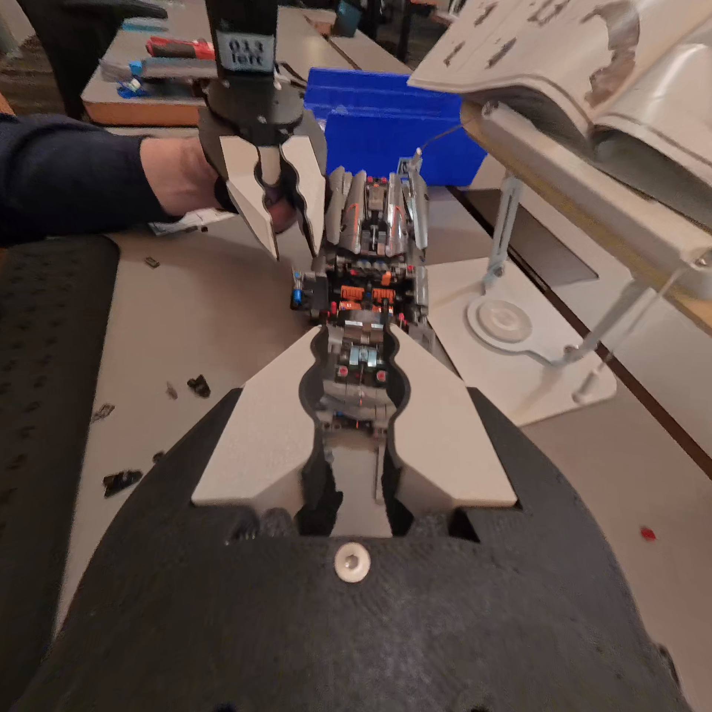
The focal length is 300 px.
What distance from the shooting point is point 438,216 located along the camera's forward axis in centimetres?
47.7

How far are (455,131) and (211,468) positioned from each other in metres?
0.562

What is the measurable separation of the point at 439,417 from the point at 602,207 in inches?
7.47

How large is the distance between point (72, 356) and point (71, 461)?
0.301 feet

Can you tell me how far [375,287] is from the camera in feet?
1.035

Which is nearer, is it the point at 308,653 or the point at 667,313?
the point at 308,653

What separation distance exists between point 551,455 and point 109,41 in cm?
143.2

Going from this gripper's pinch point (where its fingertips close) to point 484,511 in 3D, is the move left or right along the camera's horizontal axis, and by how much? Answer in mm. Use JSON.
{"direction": "right", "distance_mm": 26}

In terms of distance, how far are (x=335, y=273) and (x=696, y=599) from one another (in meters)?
0.388

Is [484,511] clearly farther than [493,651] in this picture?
Yes

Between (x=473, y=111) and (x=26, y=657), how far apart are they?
1.609ft

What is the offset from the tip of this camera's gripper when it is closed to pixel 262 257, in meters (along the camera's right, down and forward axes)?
(-0.118, -0.110, 0.225)

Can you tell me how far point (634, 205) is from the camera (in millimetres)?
165

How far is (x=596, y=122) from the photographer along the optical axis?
0.590 feet

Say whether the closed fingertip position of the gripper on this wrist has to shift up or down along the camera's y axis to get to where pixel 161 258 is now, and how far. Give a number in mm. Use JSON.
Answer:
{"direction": "up", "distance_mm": 102}

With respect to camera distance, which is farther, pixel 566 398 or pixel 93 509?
pixel 566 398

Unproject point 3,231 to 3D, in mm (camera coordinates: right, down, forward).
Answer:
(-386, -137, 328)

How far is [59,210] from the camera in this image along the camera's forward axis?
12.83 inches

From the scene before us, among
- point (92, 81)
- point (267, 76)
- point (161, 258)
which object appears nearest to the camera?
point (267, 76)

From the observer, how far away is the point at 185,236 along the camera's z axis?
15.21 inches

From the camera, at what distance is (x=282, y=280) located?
35.8 centimetres

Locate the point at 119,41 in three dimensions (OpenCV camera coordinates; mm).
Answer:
(-576, -767, 729)

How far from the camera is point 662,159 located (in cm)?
16.5

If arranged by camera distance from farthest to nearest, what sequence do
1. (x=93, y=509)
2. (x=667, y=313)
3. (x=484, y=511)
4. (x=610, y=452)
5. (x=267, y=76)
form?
(x=667, y=313) → (x=610, y=452) → (x=267, y=76) → (x=93, y=509) → (x=484, y=511)

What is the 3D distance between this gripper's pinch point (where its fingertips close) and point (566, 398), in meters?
0.261

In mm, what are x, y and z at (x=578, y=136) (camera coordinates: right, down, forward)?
(147, -146, 198)

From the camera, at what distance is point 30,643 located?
0.162 metres
